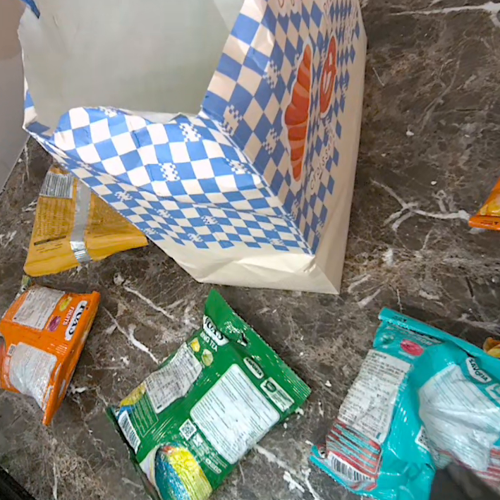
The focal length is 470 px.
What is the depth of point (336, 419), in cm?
37.5
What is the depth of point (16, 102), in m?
0.81
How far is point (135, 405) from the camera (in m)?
0.46
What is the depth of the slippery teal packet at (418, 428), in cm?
32.8
